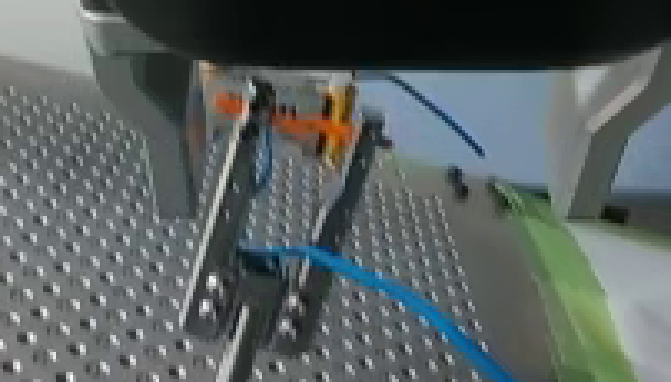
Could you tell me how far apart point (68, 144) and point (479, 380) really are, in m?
0.269
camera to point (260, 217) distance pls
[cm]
55.9
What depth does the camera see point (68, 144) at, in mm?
573
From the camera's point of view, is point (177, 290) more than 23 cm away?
Yep
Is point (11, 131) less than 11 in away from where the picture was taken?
Nope
